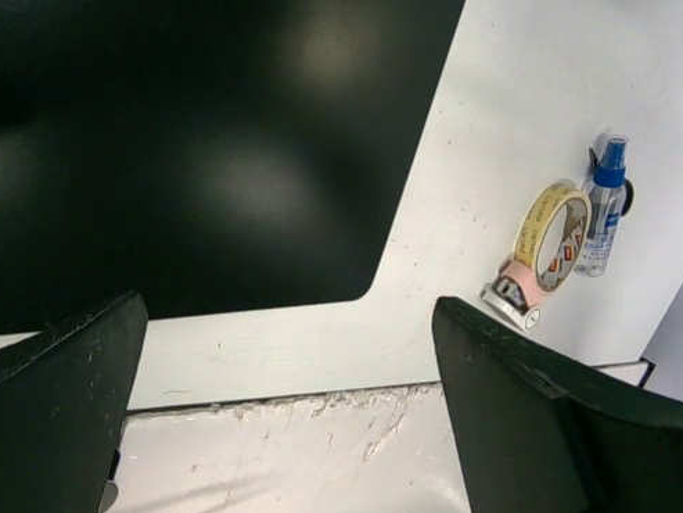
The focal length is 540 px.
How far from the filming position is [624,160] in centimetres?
46.2

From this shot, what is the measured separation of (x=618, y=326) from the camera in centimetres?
69.2

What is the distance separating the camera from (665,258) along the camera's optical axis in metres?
0.69

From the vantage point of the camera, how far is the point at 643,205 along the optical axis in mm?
579

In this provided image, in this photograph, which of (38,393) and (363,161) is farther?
(363,161)

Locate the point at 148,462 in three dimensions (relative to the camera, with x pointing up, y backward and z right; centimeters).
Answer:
(-12.2, -31.7, -11.4)

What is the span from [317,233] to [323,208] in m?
0.01

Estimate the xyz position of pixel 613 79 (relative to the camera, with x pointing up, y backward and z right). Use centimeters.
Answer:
(14.1, -43.7, 21.5)

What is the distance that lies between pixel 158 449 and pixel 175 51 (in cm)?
22.6

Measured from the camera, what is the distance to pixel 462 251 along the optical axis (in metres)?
0.42

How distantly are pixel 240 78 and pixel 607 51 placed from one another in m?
0.31

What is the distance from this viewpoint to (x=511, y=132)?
38.8cm

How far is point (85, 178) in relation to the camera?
0.22m

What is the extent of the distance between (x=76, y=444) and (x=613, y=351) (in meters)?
0.74

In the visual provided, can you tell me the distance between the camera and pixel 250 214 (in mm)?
281

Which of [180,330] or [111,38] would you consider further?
[180,330]

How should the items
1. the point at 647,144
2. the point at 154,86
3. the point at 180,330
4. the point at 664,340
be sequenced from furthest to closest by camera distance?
the point at 664,340
the point at 647,144
the point at 180,330
the point at 154,86

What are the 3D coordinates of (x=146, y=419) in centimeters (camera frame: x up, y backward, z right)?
(-9.2, -30.1, -11.1)

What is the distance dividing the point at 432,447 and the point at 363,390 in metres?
0.15

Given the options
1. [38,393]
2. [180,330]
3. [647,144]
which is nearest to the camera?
[38,393]

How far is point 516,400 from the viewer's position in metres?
0.09

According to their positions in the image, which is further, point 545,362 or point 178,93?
point 178,93

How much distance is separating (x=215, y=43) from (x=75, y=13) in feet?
0.19
